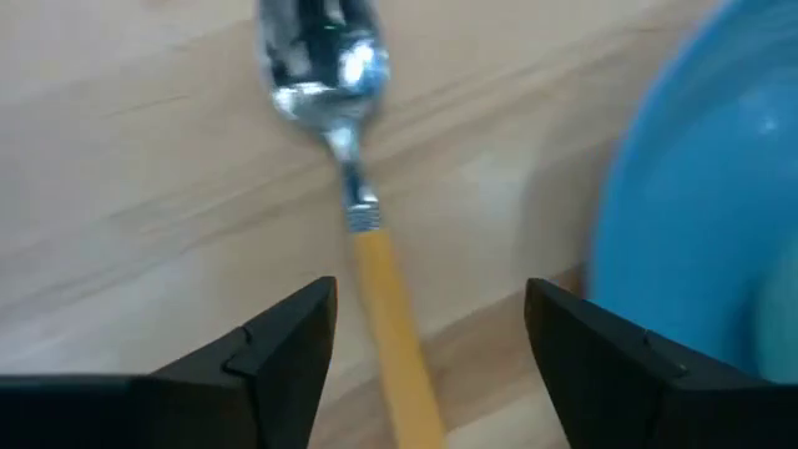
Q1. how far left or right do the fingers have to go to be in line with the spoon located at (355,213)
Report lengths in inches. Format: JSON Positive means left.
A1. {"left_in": 1.1}

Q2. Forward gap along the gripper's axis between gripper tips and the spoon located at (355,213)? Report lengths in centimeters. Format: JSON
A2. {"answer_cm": 5.0}

